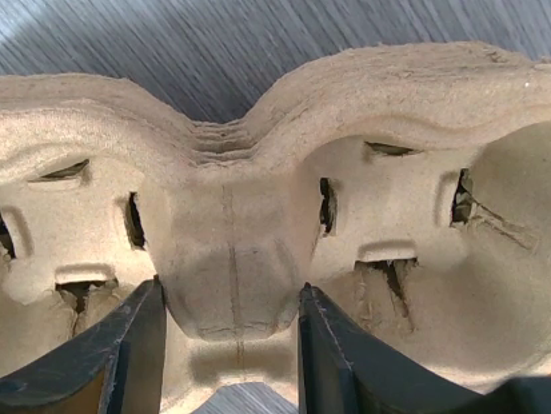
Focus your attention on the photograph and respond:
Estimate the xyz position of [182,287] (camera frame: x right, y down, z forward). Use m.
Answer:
(-0.025, 0.022, 0.139)

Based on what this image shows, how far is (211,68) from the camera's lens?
190mm

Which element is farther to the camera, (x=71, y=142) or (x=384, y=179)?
(x=384, y=179)

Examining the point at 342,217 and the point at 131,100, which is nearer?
the point at 131,100

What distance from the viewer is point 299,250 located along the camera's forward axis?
14.4 centimetres

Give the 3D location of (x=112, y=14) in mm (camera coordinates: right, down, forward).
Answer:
(-55, -65, 177)

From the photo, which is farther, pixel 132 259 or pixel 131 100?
pixel 132 259

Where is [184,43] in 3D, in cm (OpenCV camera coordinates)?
(-3.2, -5.7, 18.5)

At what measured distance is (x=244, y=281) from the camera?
13.8 cm

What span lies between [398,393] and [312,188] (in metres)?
0.089

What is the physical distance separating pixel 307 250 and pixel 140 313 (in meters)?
0.056

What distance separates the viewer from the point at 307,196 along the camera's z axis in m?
0.150

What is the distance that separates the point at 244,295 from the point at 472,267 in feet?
0.287

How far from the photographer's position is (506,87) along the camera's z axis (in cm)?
12.1

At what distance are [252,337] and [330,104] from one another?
68 millimetres

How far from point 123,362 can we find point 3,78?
89mm

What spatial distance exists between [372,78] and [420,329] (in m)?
0.091

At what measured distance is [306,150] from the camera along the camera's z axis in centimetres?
12.7

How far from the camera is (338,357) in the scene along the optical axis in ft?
0.290

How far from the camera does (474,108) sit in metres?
0.123

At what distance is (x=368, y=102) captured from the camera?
122 mm

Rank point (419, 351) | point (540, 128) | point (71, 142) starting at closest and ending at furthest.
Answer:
point (71, 142)
point (540, 128)
point (419, 351)

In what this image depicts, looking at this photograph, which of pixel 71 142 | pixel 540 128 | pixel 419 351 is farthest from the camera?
pixel 419 351
